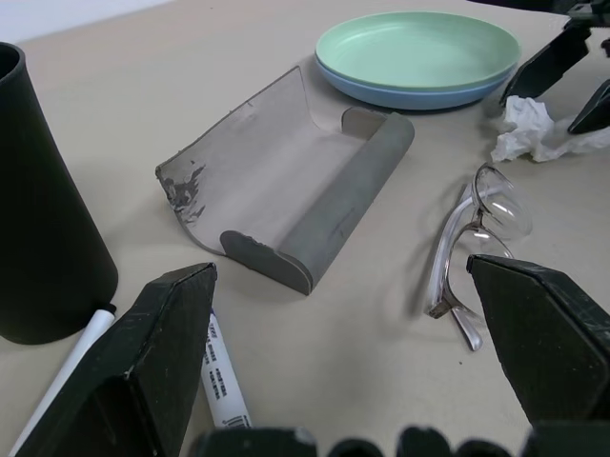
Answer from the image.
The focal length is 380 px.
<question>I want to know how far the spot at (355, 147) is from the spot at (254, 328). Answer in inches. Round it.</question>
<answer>6</answer>
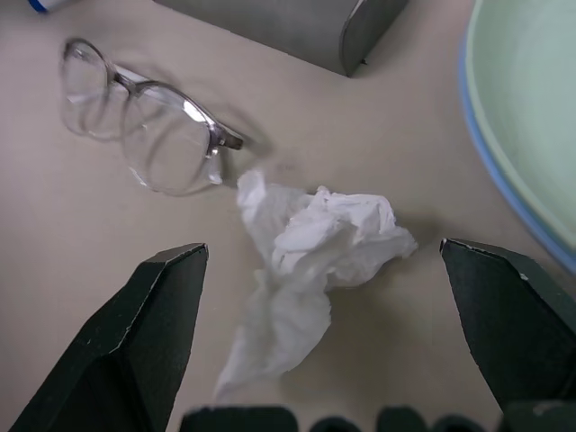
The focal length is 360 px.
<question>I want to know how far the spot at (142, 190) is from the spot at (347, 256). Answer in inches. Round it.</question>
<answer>4</answer>
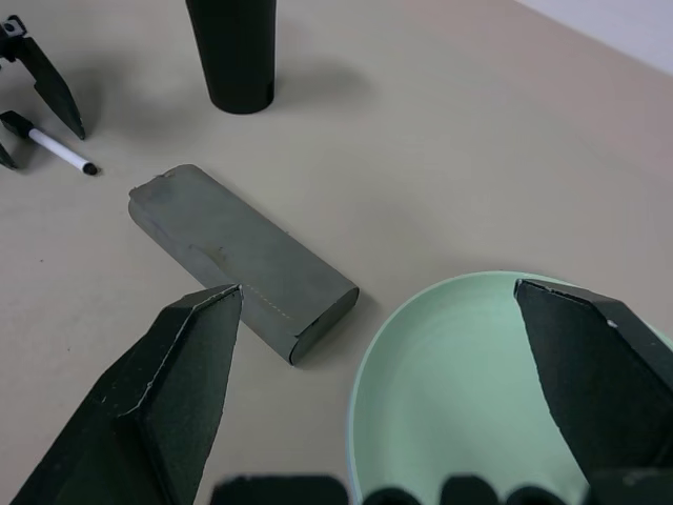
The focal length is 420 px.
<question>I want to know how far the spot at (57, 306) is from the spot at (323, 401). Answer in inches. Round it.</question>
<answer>7</answer>
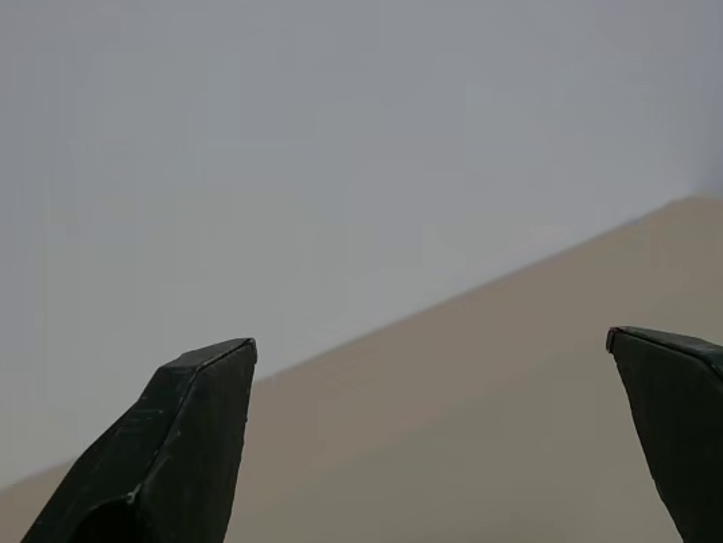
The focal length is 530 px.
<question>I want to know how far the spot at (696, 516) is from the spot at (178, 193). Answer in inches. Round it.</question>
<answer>19</answer>
